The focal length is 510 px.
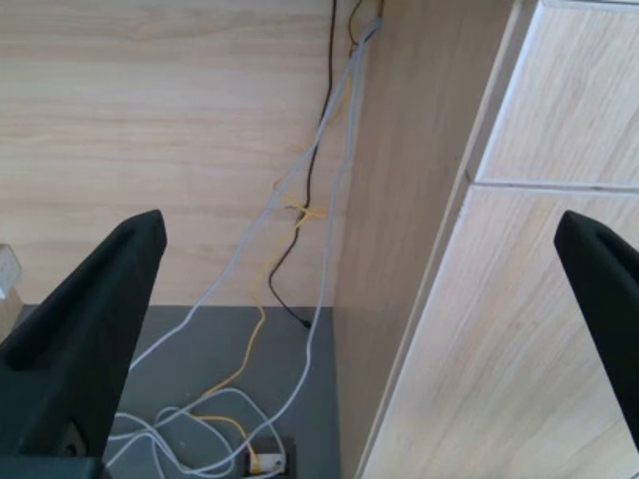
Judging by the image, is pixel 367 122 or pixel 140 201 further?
pixel 140 201

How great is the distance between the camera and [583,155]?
0.35m

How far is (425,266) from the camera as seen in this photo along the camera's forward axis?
434 mm

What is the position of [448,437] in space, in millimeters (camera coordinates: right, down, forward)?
(155, 240, 613)

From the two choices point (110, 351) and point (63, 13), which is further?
point (63, 13)

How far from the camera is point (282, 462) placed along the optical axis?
93.3cm

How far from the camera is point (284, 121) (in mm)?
814

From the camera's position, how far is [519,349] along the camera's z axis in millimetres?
488

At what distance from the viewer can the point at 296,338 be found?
108.8 centimetres

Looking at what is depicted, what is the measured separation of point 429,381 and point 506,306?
0.423 feet

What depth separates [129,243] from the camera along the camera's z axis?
0.11 metres

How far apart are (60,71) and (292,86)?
33.5 centimetres

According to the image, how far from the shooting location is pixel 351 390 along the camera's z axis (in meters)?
0.81

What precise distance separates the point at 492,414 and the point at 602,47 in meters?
0.42

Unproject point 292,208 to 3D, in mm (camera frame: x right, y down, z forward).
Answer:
(-51, -53, 945)

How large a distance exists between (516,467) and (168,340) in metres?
0.70

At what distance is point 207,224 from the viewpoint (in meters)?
0.97

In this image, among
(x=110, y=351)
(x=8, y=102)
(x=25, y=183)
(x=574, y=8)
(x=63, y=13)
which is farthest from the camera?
(x=25, y=183)

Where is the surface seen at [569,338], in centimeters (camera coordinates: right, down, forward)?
(23.4, 9.4, 47.9)

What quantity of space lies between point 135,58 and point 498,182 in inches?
23.18

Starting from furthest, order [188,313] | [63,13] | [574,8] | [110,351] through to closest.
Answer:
[188,313]
[63,13]
[574,8]
[110,351]

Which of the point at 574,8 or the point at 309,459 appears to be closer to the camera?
the point at 574,8

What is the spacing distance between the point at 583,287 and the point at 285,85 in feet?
2.31
